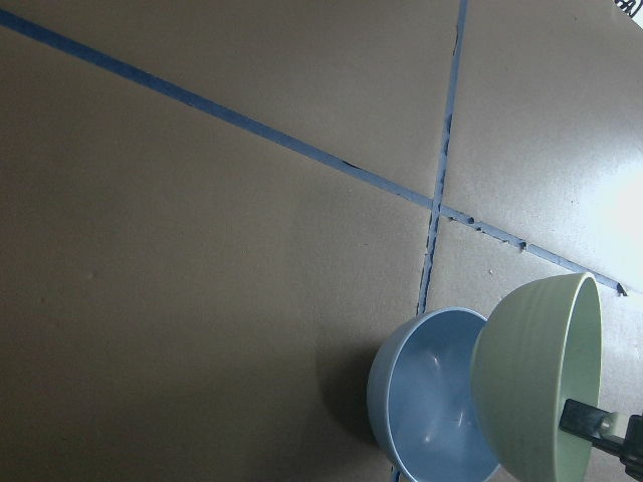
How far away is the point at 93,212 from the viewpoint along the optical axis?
11.37 inches

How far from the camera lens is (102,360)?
281 millimetres

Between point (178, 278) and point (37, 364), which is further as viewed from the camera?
point (178, 278)

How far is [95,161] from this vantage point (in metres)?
0.293

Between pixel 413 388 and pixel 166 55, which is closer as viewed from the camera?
pixel 166 55

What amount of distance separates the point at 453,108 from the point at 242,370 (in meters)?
0.319

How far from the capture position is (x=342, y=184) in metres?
0.384

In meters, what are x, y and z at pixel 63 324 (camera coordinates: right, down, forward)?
(-0.151, 0.048, 0.273)

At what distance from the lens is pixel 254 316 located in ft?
1.091

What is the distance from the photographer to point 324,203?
37.3cm

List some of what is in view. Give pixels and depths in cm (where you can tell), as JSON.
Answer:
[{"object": "green bowl", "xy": [532, 388]}, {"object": "blue bowl", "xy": [428, 403], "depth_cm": 38.7}]

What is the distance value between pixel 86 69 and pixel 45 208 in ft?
0.305

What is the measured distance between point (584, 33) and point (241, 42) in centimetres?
48.3

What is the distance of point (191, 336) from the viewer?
309mm

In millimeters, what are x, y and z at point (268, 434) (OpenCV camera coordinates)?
(-37, 134, 328)

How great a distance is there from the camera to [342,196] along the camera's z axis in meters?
0.382

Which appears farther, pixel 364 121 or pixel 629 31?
pixel 629 31

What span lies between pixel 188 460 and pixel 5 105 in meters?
0.243
